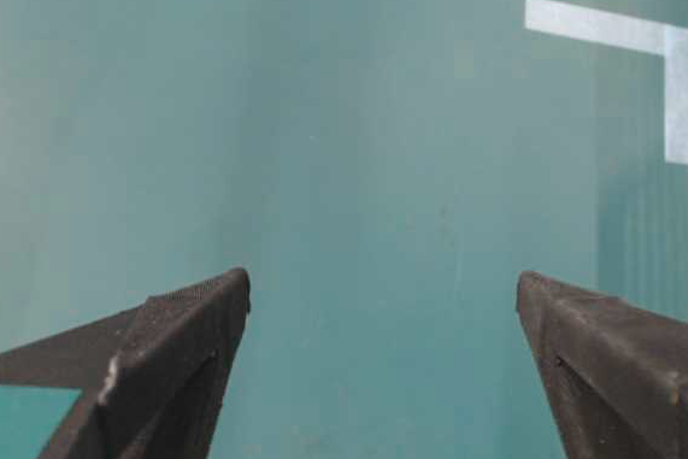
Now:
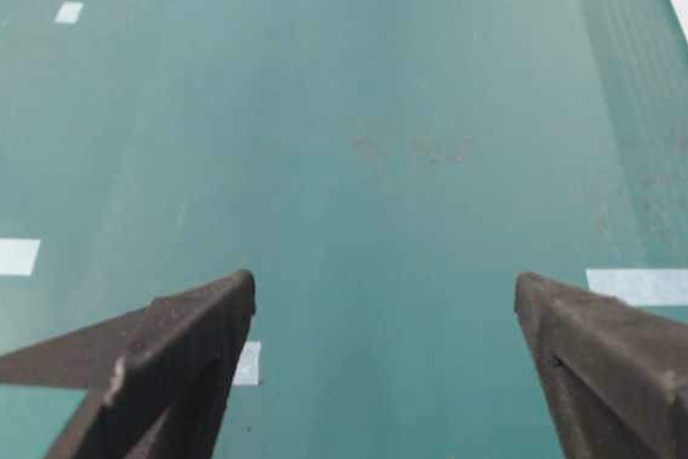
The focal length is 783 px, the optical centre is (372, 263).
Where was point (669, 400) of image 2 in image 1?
on the gripper
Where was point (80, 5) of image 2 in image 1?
out of view
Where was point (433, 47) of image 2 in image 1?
[402, 295]
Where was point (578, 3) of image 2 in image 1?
[597, 215]
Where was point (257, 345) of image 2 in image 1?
out of view
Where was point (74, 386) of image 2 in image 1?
on the gripper
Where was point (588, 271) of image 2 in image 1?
out of view
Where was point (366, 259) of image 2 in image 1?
out of view
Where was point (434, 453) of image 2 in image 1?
out of view
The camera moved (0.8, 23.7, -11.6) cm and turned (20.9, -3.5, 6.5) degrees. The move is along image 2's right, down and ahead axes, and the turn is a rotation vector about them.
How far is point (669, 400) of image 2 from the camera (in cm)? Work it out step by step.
Same point in image 1: it moves with the camera, so can't triangulate
Estimated depth ≈ 9.2 cm
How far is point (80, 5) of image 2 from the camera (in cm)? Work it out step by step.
Same point in image 1: out of view, so can't triangulate
Estimated depth ≈ 42.3 cm
